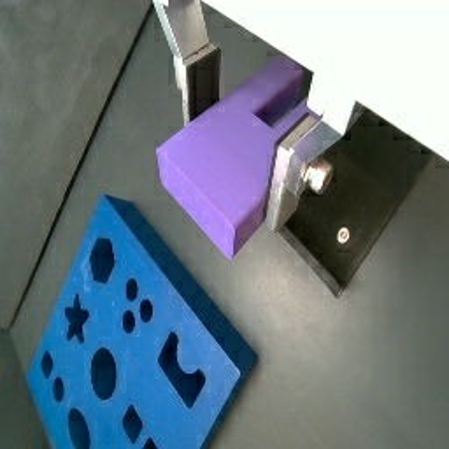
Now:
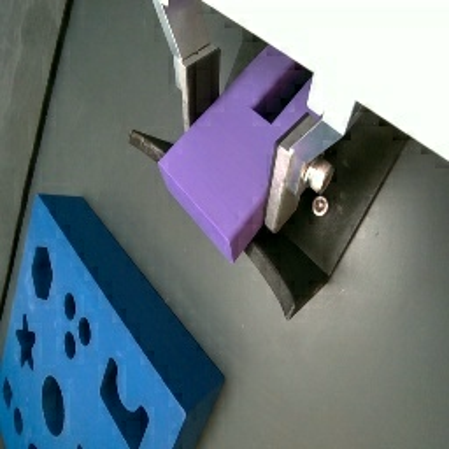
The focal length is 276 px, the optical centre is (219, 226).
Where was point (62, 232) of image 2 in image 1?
[128, 228]
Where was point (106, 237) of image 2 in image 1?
[157, 238]
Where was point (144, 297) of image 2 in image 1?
[194, 289]
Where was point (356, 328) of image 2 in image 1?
[362, 321]
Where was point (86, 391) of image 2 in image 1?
[143, 360]
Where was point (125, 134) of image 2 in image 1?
hidden
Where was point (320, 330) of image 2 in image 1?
[336, 322]
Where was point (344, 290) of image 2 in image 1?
[355, 294]
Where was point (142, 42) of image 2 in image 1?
hidden
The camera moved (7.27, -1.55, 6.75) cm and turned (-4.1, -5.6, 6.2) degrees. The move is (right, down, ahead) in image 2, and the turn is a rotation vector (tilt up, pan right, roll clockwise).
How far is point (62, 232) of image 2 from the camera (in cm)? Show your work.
In image 1: (128, 228)
Lens distortion: small
With the camera's turn undone = (128, 228) rotated by (4.1, 5.6, -6.2) degrees = (157, 217)
Shift in x = 157 - 62 = 95 px
Pixels from centre = 157 - 219 = -62 px
Depth = (focal length * move right - pixels from centre * move ahead) / shift = (276 * 7.27 - (-62) * 6.75) / 95 = (2006.52 - (-418.5)) / 95 = 2425.02 / 95 = 25.5 cm
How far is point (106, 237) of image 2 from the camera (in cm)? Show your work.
In image 1: (157, 238)
Lens distortion: small
With the camera's turn undone = (157, 238) rotated by (4.1, 5.6, -6.2) degrees = (185, 223)
Shift in x = 185 - 106 = 79 px
Pixels from centre = 185 - 219 = -34 px
Depth = (focal length * move right - pixels from centre * move ahead) / shift = (276 * 7.27 - (-34) * 6.75) / 79 = (2006.52 - (-229.5)) / 79 = 2236.02 / 79 = 28.3 cm
